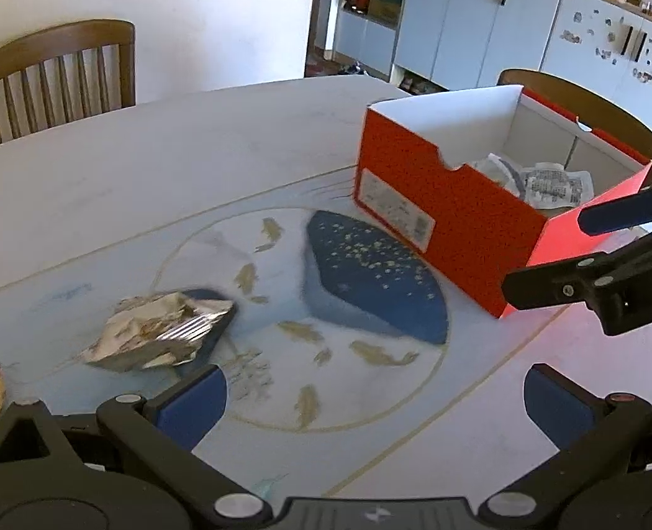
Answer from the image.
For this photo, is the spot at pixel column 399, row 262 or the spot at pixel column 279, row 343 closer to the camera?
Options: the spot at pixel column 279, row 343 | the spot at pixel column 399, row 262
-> the spot at pixel column 279, row 343
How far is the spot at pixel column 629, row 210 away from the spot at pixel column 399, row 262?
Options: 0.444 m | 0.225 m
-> 0.225 m
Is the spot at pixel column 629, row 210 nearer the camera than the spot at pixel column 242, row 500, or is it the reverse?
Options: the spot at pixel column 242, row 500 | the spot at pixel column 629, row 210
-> the spot at pixel column 242, row 500
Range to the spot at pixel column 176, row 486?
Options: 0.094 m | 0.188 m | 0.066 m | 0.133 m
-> 0.066 m
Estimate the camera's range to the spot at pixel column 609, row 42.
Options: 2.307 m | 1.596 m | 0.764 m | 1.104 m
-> 1.596 m
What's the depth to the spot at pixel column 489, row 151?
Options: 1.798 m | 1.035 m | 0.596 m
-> 0.596 m
